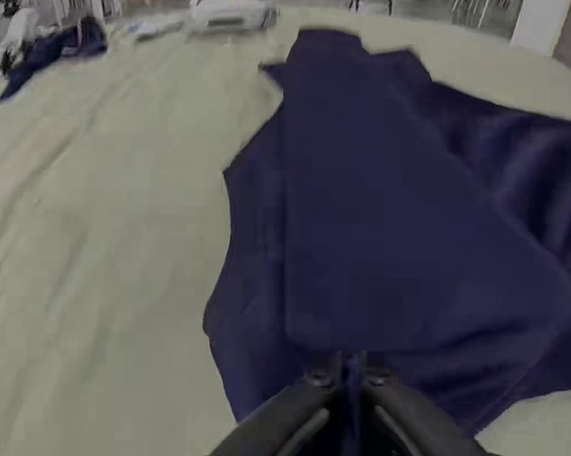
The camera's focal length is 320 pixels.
I'm trying to figure out how much farther back pixel x=268, y=86 is than pixel x=188, y=238. Any idea, in mm? Just the number.

165

I'd like the distance from the camera to pixel x=77, y=207. [mm] Just the number.

272

Please report the distance between the lens and pixel x=562, y=43. [mm] Just the number.

667

